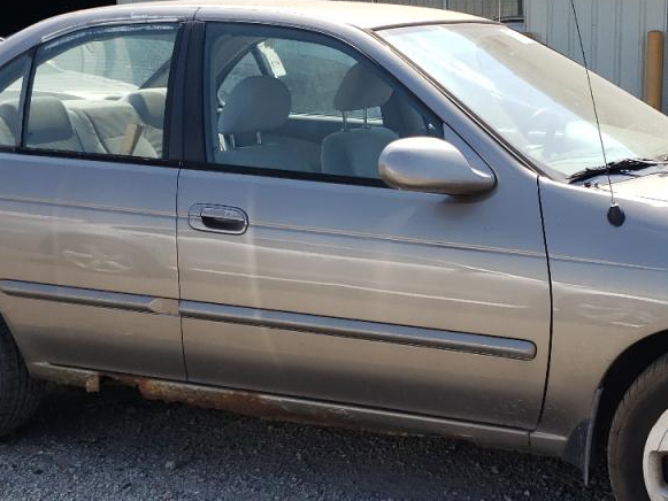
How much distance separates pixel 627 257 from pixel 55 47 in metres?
2.35

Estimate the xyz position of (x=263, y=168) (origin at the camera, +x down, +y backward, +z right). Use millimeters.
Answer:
(-268, -4071, -224)

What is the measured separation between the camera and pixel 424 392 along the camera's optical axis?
3.77 m

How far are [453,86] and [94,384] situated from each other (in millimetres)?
1725

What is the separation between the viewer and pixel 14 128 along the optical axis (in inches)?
182

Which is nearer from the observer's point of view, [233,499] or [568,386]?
[568,386]

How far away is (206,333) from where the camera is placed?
4143 mm

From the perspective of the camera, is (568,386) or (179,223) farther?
(179,223)

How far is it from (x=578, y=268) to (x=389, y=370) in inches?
28.3

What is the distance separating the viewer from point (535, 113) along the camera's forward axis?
3.99 m

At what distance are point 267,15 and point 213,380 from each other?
4.14ft

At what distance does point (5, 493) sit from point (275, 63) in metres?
1.78

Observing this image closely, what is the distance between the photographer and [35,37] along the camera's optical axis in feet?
15.4

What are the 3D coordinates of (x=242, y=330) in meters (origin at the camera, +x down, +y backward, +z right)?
(0.26, -4.06, -0.30)

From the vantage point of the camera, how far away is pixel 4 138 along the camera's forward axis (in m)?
4.64

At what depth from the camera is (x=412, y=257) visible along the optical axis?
371 cm

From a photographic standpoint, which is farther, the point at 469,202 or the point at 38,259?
the point at 38,259

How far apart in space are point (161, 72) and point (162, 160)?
0.32m

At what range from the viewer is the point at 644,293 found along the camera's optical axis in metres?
3.34

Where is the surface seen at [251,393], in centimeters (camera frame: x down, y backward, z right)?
(48, -414, -27)

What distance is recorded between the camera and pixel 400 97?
3890mm
